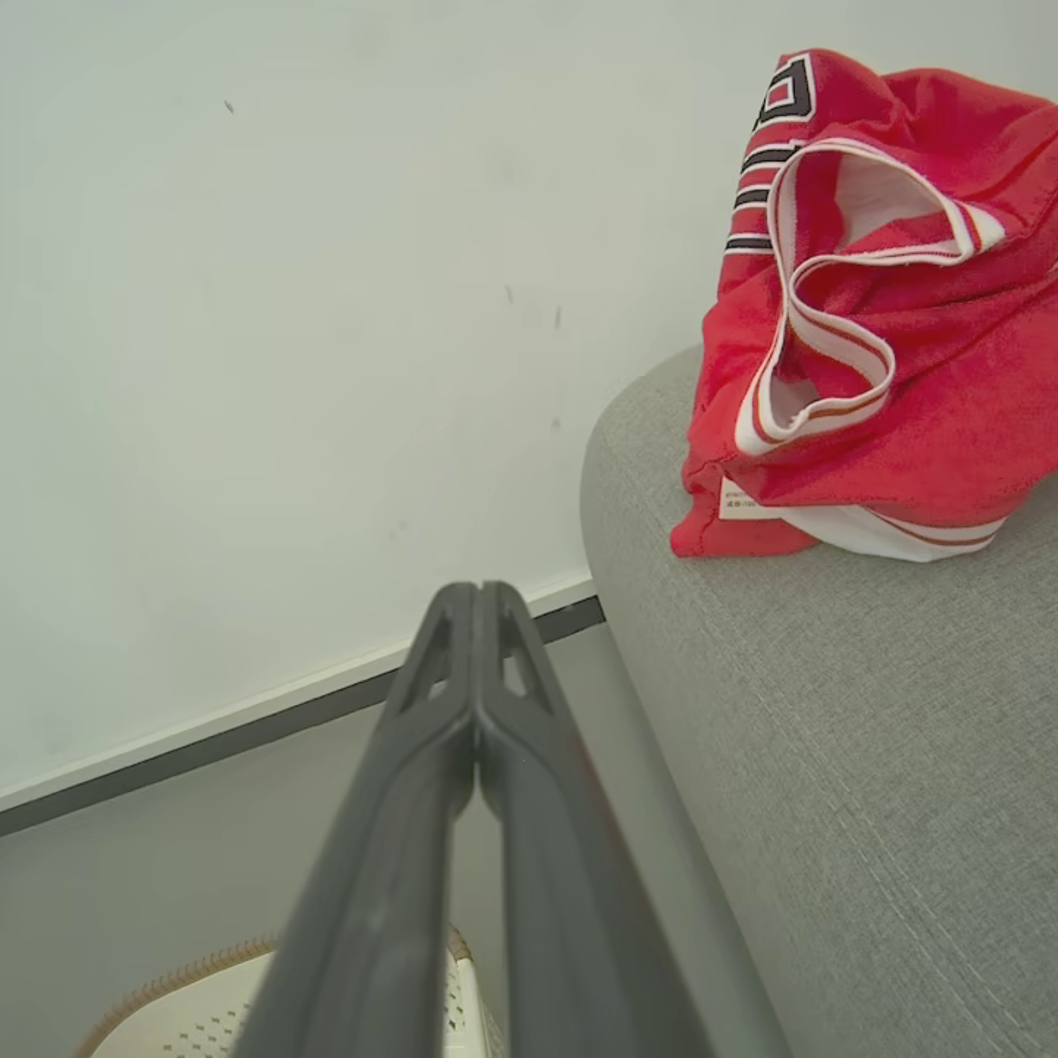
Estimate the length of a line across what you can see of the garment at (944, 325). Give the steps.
True size ≈ 17.3 cm
Endpoints: (909, 559), (982, 84)
Size in pixels = √((982 − 909)² + (559 − 84)²) = 481 px
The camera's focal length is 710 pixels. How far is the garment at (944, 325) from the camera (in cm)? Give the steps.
Depth = focal length × true size / size in pixels = 710 × 17.3 / 481 = 25.5 cm
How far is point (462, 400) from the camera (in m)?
0.66
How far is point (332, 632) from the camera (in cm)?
79.4
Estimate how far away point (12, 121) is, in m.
0.51
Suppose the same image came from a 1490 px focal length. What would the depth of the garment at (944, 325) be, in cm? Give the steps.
Depth = focal length × true size / size in pixels = 1490 × 17.3 / 481 = 53.6 cm
